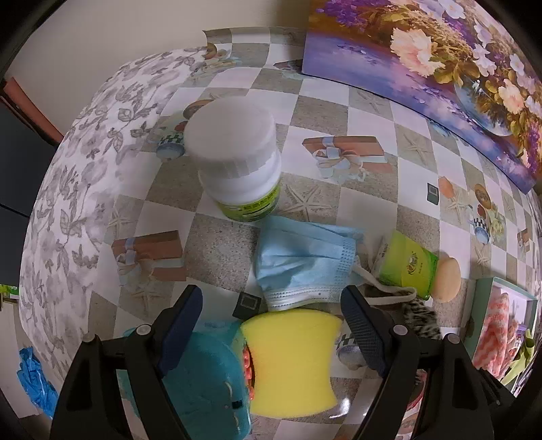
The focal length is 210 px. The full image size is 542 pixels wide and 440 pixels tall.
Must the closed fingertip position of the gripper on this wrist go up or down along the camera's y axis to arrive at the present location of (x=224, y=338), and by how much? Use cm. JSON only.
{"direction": "down", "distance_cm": 2.6}

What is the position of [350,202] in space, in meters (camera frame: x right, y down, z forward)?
(0.079, -0.029, 0.192)

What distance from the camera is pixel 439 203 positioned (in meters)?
0.19

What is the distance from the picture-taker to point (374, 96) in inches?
8.97

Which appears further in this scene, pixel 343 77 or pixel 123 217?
pixel 343 77

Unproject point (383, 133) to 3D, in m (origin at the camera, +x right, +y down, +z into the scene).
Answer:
(0.142, -0.123, 0.210)

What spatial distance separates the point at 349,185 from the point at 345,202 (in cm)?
2.0

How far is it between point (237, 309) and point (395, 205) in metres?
0.19

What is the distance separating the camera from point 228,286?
17.7cm

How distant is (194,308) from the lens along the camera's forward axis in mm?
98

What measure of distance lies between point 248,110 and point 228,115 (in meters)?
0.01

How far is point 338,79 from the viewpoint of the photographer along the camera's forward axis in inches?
8.95

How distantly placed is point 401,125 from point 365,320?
0.873 ft

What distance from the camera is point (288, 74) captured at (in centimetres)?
24.0

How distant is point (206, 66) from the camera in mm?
255

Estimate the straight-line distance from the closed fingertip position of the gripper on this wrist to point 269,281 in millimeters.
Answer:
30

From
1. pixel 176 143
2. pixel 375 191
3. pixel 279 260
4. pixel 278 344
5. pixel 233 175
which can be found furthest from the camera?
pixel 176 143

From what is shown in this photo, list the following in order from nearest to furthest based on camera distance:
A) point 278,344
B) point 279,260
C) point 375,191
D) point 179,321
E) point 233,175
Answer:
point 179,321, point 233,175, point 278,344, point 279,260, point 375,191

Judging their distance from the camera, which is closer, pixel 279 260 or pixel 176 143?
pixel 279 260

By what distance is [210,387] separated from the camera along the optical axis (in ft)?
0.27

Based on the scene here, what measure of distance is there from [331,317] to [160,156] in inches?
9.64

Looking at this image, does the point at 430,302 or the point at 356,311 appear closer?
the point at 356,311

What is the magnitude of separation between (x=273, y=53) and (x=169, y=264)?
1.130 ft

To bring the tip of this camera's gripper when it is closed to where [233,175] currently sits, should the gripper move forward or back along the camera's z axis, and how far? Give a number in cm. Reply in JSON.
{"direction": "back", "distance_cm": 2.6}

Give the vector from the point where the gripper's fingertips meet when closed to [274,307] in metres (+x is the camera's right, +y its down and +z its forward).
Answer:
(0.004, 0.023, 0.020)

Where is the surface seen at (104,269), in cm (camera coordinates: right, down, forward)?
(-19.2, 4.4, 18.1)

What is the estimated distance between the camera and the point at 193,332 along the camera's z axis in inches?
3.86
